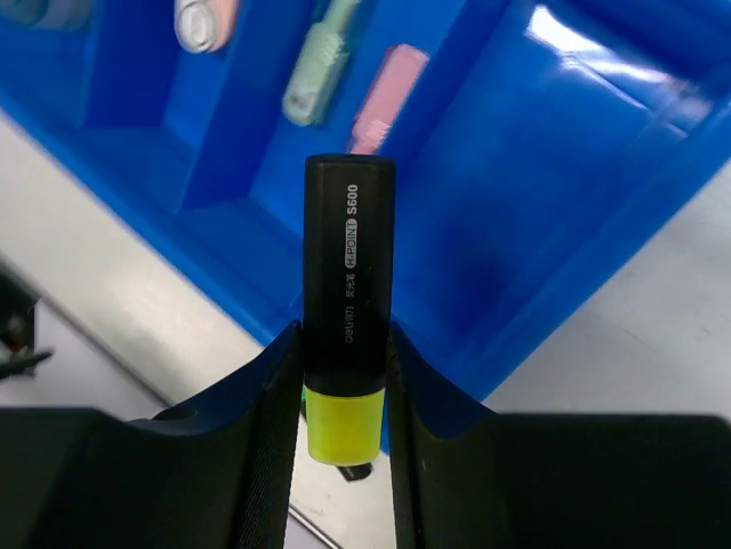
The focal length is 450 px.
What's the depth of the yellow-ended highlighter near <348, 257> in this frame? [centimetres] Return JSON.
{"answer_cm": 12.6}
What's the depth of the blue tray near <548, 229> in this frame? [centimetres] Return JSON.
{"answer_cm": 21.6}
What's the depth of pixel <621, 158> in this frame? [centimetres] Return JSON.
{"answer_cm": 19.3}
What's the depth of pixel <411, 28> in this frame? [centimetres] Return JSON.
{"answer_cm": 21.2}
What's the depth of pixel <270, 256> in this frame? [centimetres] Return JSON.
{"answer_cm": 25.1}
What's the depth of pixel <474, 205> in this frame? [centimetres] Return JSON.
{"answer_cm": 22.8}
